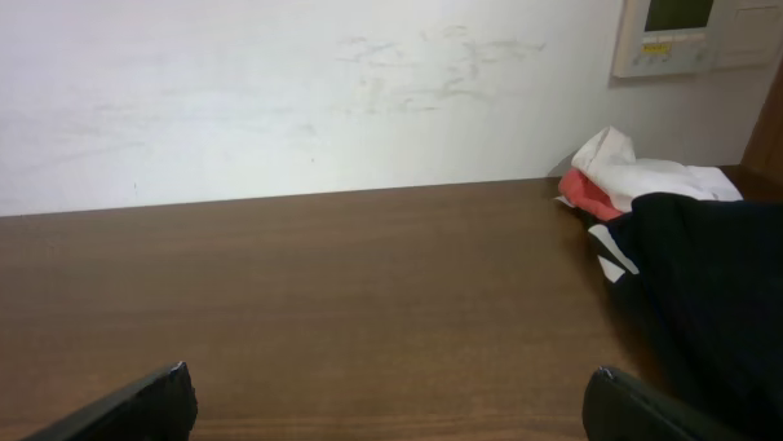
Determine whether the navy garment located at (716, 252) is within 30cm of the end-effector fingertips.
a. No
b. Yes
a
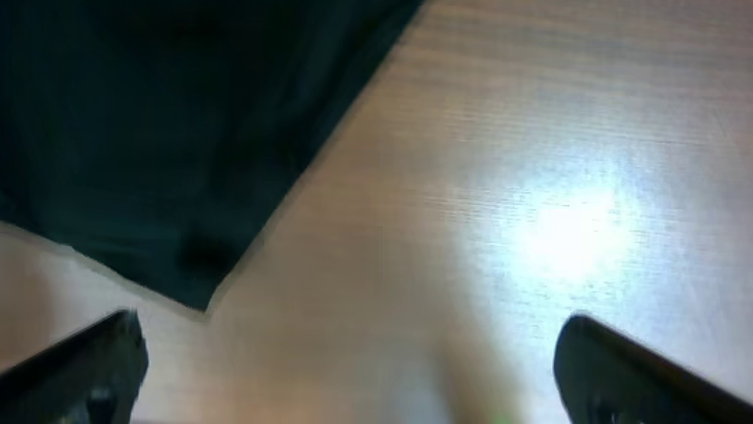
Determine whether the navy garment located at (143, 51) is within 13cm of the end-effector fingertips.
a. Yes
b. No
b
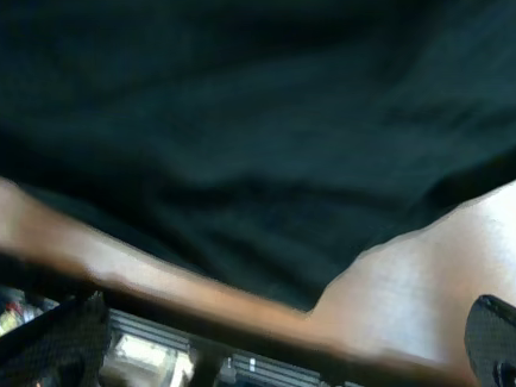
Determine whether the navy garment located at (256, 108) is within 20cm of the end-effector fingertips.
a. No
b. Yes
b
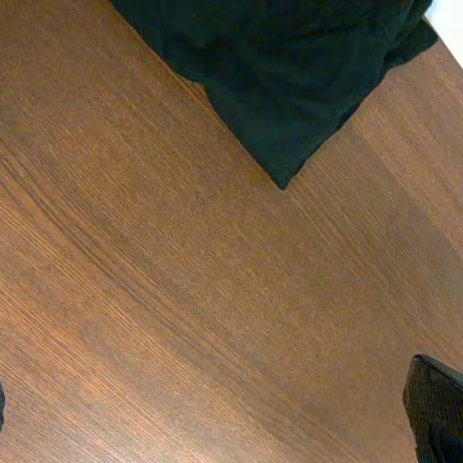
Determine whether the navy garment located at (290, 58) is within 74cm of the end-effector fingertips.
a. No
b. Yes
b
